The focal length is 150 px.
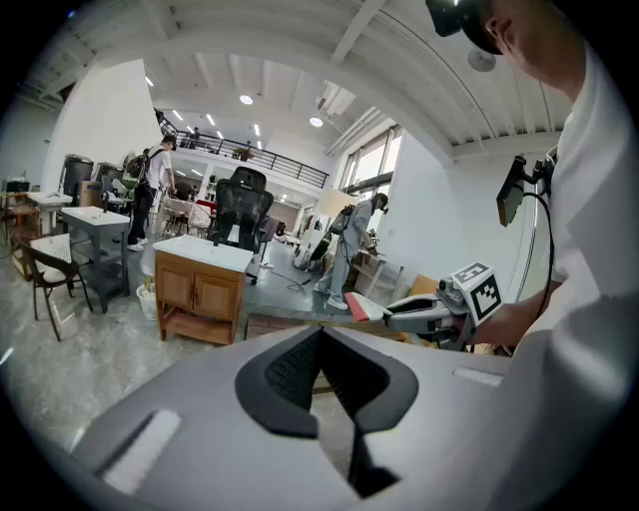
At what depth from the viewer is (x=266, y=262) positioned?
255.2cm

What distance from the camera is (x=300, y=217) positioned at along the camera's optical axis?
6.579m

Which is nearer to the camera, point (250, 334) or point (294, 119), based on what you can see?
point (250, 334)

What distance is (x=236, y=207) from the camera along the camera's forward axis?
1236 millimetres

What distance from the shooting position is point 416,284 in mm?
1875

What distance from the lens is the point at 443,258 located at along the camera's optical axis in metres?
1.614

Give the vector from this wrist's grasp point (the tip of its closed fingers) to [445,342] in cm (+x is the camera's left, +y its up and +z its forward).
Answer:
(-19.6, -9.0, 6.7)

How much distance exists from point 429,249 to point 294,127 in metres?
6.613

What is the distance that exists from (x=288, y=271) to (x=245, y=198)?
5.013 feet

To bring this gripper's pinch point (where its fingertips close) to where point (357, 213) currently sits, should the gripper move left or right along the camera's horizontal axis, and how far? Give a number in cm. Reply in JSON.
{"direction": "right", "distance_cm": 40.6}

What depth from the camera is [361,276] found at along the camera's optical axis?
9.105 feet

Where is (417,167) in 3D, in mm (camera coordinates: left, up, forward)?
(-1756, 1533, 2165)

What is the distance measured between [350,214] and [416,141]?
241.3 centimetres

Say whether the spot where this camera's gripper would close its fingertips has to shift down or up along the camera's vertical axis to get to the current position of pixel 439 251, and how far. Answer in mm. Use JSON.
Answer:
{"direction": "up", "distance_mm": 89}

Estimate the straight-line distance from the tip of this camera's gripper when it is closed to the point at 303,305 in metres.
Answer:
1.617

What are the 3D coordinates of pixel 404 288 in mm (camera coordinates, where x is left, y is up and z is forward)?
(-1306, -534, 2066)

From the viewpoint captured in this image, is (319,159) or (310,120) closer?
(310,120)

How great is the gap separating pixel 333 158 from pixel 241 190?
648.6 cm

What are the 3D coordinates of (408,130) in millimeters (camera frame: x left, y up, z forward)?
(-1124, 1538, 1391)

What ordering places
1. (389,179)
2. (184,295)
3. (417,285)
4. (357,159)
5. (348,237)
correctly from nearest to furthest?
(184,295), (348,237), (417,285), (389,179), (357,159)

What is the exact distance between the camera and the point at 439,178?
5.747 ft

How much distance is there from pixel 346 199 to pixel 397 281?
2.220 m

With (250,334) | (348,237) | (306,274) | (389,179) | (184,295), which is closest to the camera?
(184,295)

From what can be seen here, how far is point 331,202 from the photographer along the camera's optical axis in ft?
11.098

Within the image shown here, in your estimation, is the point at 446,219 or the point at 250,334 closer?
the point at 250,334

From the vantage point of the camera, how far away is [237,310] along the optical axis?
0.997 metres

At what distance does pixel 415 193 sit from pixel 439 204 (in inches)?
21.01
